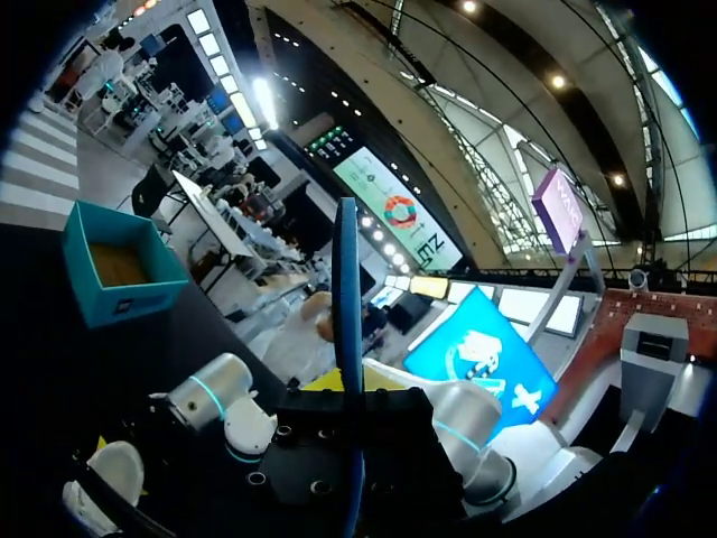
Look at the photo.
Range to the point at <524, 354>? Approximately 3.7 ft
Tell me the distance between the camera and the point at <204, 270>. Approximately 7.3 ft
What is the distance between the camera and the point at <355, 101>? Approximately 16.9 ft
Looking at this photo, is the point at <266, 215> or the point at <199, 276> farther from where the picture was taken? The point at <266, 215>
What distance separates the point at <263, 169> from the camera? Approximately 19.5 ft
